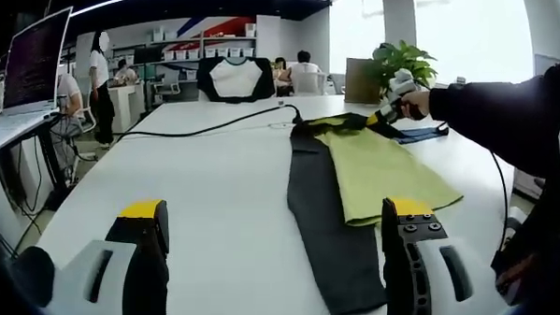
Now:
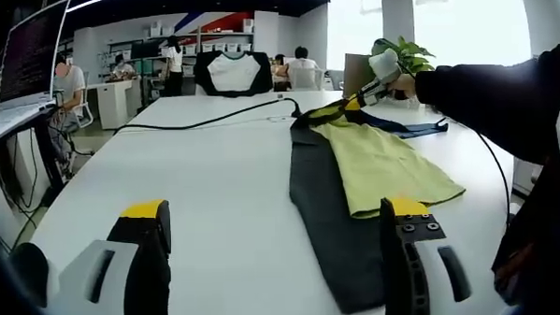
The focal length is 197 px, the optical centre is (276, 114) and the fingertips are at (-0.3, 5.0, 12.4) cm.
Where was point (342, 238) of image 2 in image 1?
[336, 245]
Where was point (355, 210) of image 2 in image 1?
[350, 218]
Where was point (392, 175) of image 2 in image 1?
[389, 182]
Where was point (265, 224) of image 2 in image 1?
[262, 231]
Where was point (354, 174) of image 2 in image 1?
[352, 181]
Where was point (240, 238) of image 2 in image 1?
[238, 244]
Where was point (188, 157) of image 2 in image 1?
[190, 164]
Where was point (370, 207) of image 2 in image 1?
[365, 215]
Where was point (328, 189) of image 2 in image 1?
[325, 196]
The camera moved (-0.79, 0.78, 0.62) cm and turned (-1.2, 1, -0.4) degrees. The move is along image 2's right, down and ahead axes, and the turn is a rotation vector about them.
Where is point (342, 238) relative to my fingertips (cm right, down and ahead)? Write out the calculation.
In image 1: (336, 245)
Lens distortion: too large to triangulate
Depth by eye ≈ 15.4 cm
Right of the camera ≈ 6.3 cm
Down from the camera ≈ 11.8 cm
Offset = (right, down, depth) − fingertips = (6.3, 11.8, 15.4) − (-0.3, 5.0, 12.4) = (6.6, 6.8, 3.0) cm
Between the fingers? no
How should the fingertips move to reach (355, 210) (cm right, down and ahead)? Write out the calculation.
In image 1: (350, 218)
Lens distortion: too large to triangulate
Depth by eye ≈ 18.3 cm
Right of the camera ≈ 8.6 cm
Down from the camera ≈ 10.4 cm
Offset = (right, down, depth) − fingertips = (8.6, 10.4, 18.3) − (-0.3, 5.0, 12.4) = (8.9, 5.4, 5.9) cm
Between the fingers? no
